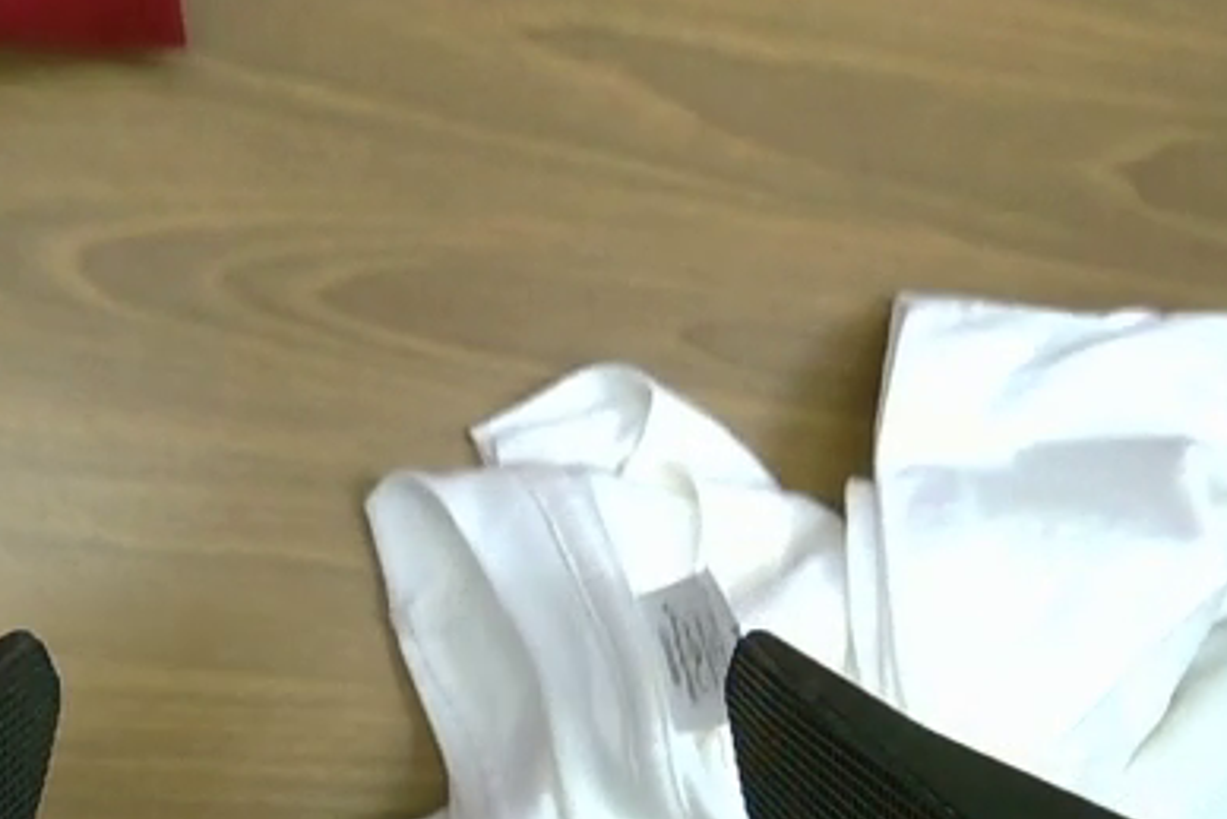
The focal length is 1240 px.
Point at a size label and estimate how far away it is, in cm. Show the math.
Location: (690, 618)
Edge pixels: (678, 582), (718, 722)
Size in pixels = sqrt((718 - 678)**2 + (722 - 582)**2) = 146 px
Real size ~ 2.8 cm
Distance = focal length * real size / size in pixels = 1240 * 2.8 / 146 = 23.8 cm
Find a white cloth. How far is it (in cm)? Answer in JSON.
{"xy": [1133, 551], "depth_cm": 26.9}
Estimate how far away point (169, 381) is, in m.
0.287
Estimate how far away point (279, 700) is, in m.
0.288
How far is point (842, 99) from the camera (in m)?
0.342
